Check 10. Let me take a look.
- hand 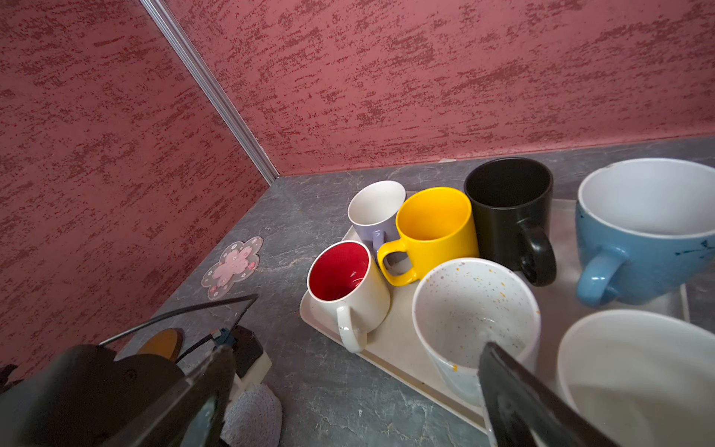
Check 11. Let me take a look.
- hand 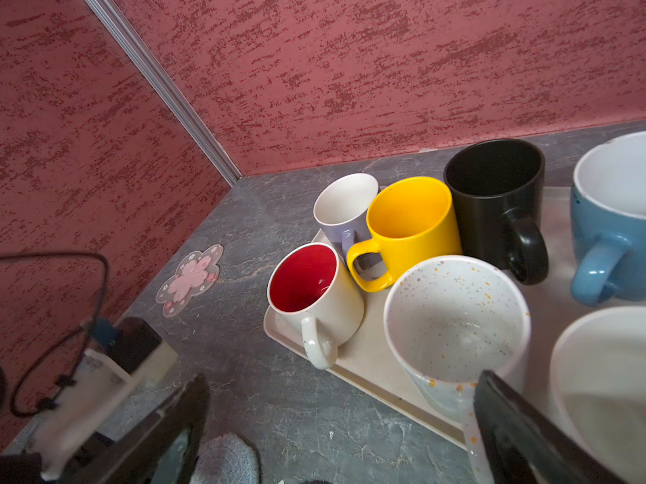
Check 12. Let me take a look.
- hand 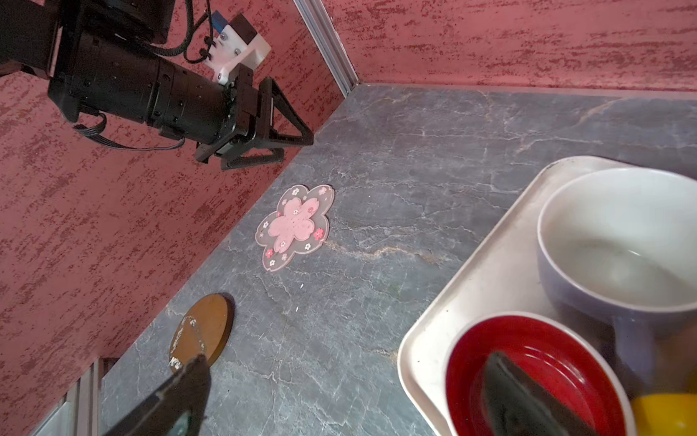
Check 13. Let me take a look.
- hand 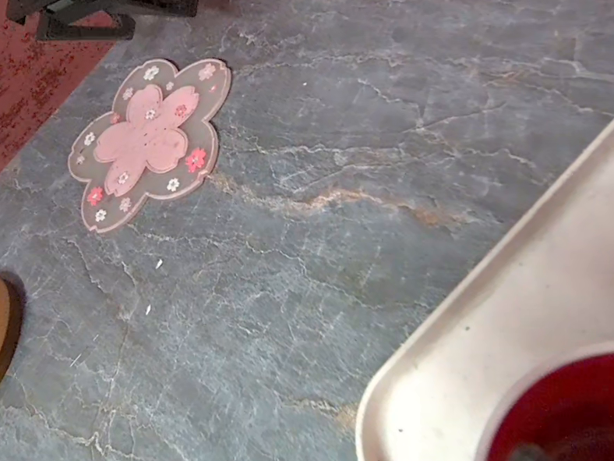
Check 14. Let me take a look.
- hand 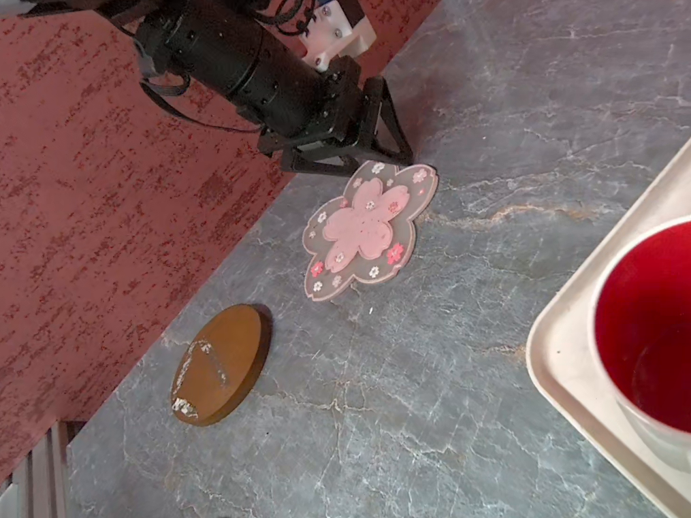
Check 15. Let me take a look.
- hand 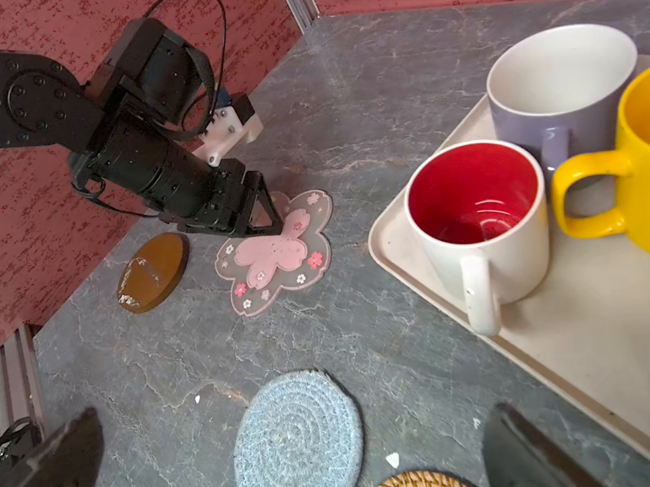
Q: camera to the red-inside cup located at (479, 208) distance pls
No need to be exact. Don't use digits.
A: thirty-two centimetres
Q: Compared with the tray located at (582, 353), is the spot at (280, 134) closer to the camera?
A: no
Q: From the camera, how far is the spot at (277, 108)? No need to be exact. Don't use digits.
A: sixty centimetres
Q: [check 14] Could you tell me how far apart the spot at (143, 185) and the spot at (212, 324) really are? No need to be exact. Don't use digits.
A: eighteen centimetres
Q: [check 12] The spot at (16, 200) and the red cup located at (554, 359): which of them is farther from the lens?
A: the spot at (16, 200)
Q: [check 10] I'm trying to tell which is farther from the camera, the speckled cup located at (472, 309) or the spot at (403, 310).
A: the spot at (403, 310)
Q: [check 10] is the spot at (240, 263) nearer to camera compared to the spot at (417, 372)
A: no
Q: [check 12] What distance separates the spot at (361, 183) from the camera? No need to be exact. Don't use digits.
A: forty-three centimetres
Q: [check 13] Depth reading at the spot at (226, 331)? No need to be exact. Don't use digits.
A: thirty centimetres
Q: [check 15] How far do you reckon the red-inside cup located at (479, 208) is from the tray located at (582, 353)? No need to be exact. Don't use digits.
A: eleven centimetres
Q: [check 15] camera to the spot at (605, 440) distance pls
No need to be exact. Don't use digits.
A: twenty-five centimetres
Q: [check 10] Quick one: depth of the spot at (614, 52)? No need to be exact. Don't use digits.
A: thirty-two centimetres
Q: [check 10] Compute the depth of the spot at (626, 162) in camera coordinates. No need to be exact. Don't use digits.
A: twenty-one centimetres
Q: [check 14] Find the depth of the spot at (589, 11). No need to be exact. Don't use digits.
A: forty centimetres
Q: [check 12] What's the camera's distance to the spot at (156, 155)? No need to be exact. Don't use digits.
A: forty-seven centimetres
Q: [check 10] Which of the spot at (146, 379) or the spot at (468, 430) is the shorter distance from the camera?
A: the spot at (146, 379)
